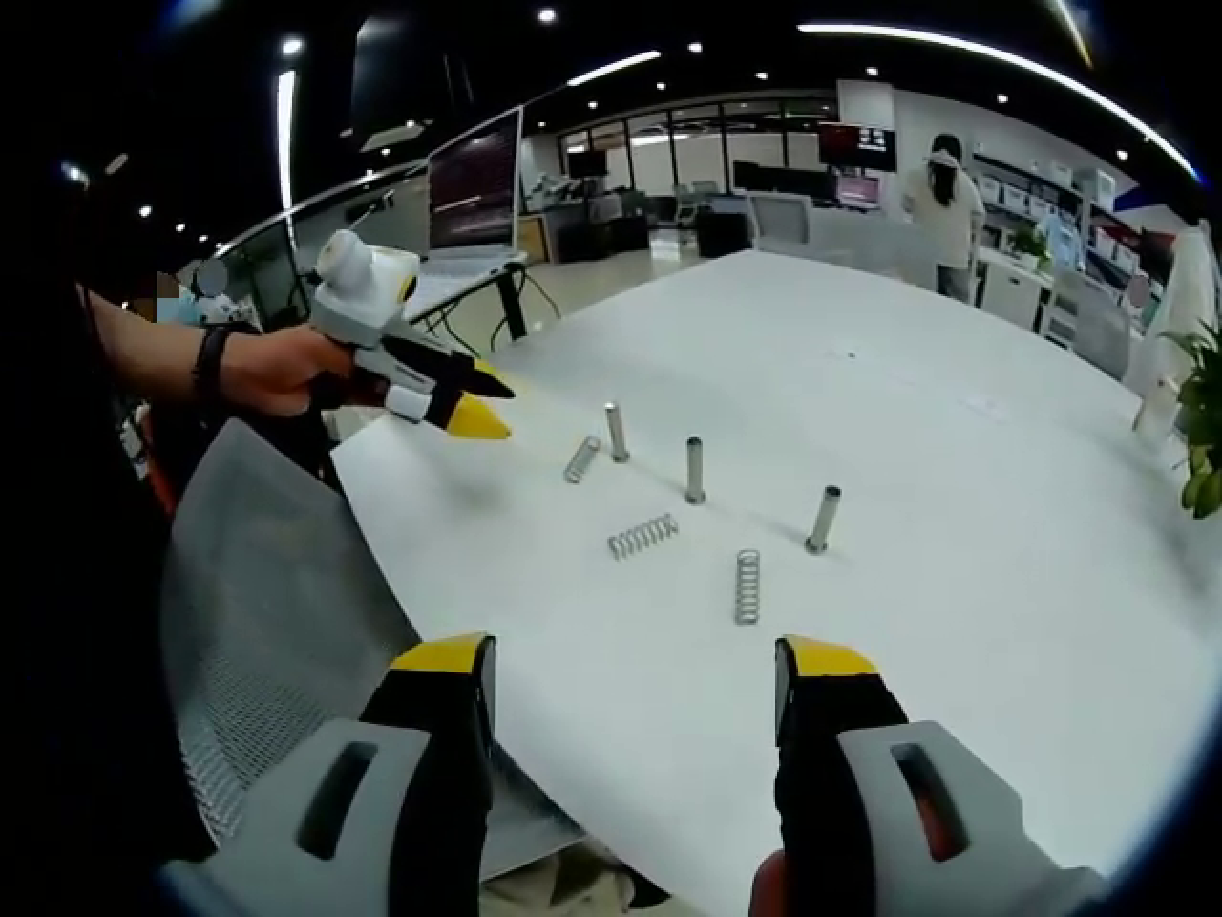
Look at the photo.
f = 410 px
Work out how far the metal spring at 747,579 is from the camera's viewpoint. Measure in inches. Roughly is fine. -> ~10 inches.
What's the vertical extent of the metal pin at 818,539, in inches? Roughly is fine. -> ~2 inches.
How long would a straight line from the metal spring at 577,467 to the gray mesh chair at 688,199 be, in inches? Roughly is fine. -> ~224 inches.
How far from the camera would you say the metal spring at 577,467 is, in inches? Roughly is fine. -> ~15 inches.
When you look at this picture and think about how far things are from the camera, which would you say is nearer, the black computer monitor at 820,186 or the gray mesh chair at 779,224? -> The gray mesh chair.
